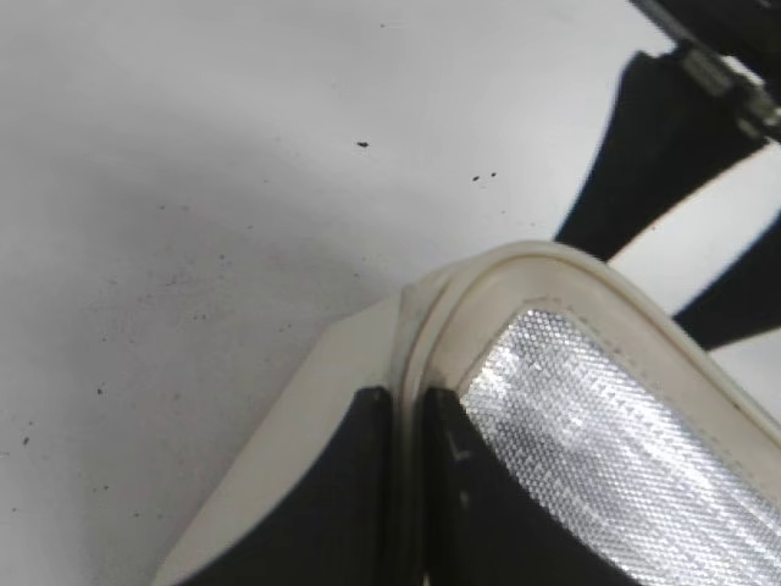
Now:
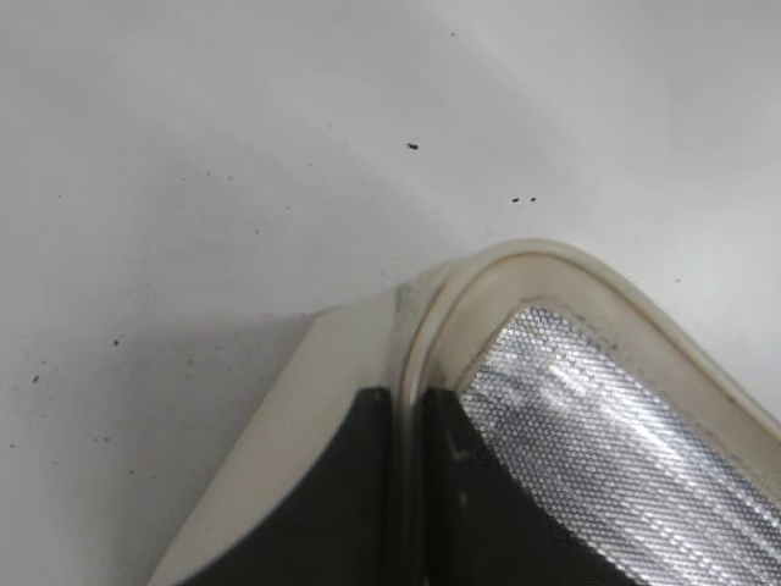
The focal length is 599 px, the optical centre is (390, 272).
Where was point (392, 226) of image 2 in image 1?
[357, 227]
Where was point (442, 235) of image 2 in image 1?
[409, 226]
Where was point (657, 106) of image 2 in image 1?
[601, 57]
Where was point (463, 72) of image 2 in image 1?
[399, 62]
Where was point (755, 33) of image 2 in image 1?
out of view
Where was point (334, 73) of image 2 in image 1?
[272, 88]
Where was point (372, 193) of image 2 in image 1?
[332, 198]
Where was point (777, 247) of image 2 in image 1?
[751, 172]
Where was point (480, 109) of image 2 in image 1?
[423, 95]
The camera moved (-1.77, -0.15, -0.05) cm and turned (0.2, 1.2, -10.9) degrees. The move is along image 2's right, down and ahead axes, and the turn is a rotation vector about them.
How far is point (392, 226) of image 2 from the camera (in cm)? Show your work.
Same point in image 1: (357, 227)
Lens distortion: small
With the camera's turn undone = (357, 227) rotated by (-0.2, -1.2, 10.9) degrees = (353, 222)
Disparity in x = 353 - 392 = -39 px
Pixels from centre = 353 - 390 = -37 px
Depth = (focal length · move right - pixels from centre · move ahead) / disparity = (599 · (-1.77) - (-37) · (-0.05)) / (-39) = (-1060.23 - 1.85) / (-39) = -1062.08 / (-39) = 27.2 cm
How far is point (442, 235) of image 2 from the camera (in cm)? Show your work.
Same point in image 1: (409, 226)
Lens distortion: small
With the camera's turn undone = (409, 226) rotated by (-0.2, -1.2, 10.9) degrees = (405, 231)
Disparity in x = 405 - 442 = -37 px
Pixels from centre = 405 - 390 = 15 px
Depth = (focal length · move right - pixels from centre · move ahead) / disparity = (599 · (-1.77) - 15 · (-0.05)) / (-37) = (-1060.23 - (-0.75)) / (-37) = -1059.48 / (-37) = 28.6 cm
